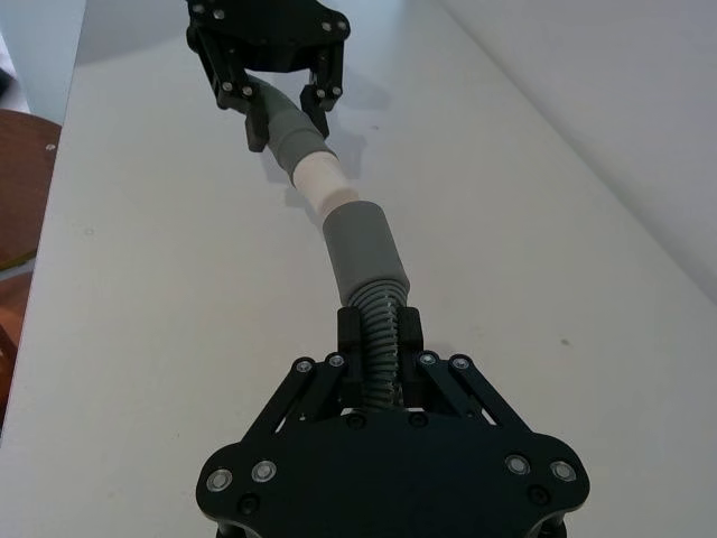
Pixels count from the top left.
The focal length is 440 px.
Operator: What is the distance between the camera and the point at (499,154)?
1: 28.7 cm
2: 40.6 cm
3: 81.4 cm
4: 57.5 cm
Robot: 2
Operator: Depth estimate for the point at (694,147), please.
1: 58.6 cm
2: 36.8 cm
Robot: 2
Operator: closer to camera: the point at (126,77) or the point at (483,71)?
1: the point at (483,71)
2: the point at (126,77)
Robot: 2
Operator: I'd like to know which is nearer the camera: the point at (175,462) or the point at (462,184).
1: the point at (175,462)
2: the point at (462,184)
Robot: 1
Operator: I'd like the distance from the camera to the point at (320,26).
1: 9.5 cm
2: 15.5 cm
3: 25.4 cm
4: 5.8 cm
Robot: 3
